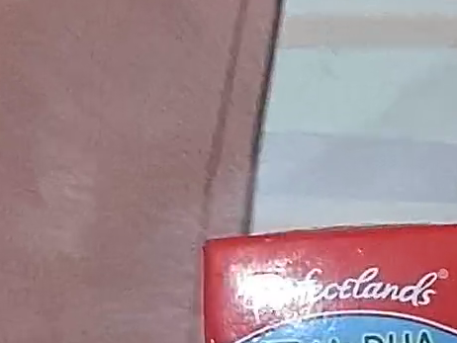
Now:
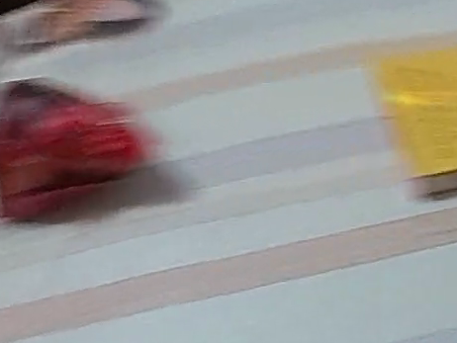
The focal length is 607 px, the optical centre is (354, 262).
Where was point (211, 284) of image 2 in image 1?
out of view
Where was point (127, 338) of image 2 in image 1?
out of view
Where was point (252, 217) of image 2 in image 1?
out of view
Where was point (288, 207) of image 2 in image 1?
out of view
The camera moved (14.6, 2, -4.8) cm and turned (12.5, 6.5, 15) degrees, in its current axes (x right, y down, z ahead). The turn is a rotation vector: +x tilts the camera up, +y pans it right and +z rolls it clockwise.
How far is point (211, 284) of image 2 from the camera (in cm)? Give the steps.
In image 1: out of view, so can't triangulate
Estimated depth: about 18.3 cm
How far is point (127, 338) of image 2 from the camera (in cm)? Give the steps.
In image 1: out of view, so can't triangulate
Estimated depth: about 17.5 cm
